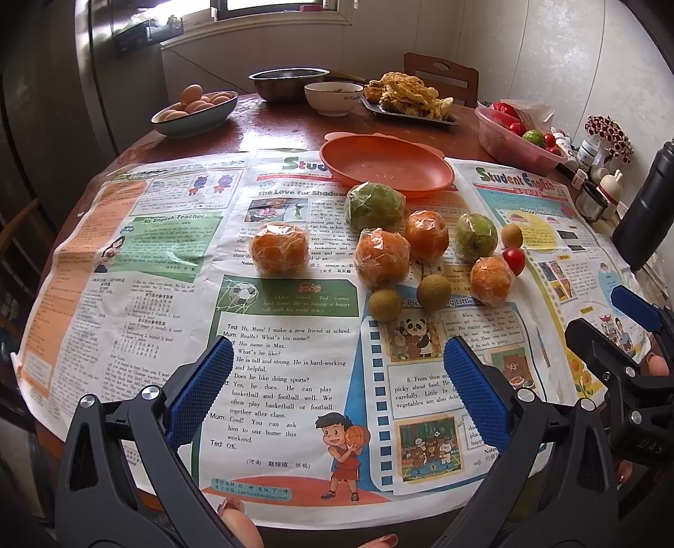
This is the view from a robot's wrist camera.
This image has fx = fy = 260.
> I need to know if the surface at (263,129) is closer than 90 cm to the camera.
Yes.
